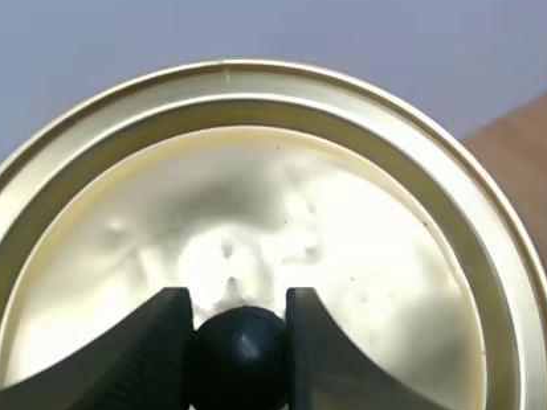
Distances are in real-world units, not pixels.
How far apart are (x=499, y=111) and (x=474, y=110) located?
46 millimetres

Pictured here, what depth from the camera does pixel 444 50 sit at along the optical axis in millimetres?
443

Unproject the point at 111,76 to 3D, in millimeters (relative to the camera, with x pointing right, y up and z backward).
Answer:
(-100, 80, -319)

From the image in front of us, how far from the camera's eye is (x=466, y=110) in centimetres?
52.0

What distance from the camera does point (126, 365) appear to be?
8.7 centimetres

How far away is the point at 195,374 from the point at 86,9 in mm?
237

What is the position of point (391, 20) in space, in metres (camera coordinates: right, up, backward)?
(0.092, 0.145, -0.392)

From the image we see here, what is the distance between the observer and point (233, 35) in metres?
0.338

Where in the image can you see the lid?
(260, 196)

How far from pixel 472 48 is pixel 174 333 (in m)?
0.435

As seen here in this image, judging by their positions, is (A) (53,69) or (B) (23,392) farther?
(A) (53,69)

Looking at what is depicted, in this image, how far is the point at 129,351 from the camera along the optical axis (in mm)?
90

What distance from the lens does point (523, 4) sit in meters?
0.451

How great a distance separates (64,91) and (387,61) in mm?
250

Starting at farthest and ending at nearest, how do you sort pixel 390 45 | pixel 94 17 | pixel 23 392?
1. pixel 390 45
2. pixel 94 17
3. pixel 23 392

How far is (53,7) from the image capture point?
0.276 m

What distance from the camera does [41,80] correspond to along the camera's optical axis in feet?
0.986

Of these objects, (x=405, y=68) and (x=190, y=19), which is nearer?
(x=190, y=19)
